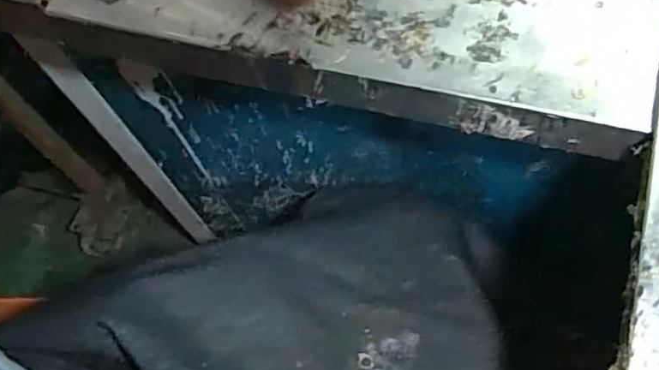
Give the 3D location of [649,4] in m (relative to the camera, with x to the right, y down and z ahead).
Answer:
(0.216, -0.122, 0.405)

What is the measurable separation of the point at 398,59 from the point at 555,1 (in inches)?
4.56

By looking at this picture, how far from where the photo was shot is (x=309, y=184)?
742mm

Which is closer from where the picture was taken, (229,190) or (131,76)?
(131,76)

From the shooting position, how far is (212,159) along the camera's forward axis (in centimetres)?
76.4

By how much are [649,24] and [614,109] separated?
2.89 inches

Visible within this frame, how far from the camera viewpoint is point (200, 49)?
44.7 cm

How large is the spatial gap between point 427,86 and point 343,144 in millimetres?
239

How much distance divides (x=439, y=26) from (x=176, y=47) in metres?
0.182

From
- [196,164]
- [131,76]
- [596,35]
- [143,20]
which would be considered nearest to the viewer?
[596,35]

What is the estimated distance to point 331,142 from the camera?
0.635m

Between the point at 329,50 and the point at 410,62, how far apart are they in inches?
2.18

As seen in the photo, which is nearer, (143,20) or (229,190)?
(143,20)

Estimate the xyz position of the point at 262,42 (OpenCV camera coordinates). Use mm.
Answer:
(-43, -95, 434)

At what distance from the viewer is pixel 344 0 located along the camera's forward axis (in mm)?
440

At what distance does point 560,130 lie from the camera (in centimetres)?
39.0

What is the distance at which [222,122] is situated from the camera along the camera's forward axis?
0.663 metres

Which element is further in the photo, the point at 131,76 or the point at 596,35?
the point at 131,76

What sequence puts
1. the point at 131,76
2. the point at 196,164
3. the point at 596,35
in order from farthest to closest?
the point at 196,164 > the point at 131,76 > the point at 596,35

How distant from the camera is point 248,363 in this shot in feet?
1.467

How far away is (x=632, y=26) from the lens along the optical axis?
0.398 m

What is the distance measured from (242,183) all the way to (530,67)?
473 mm

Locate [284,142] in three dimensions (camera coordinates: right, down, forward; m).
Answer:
(-0.045, -0.043, 0.662)
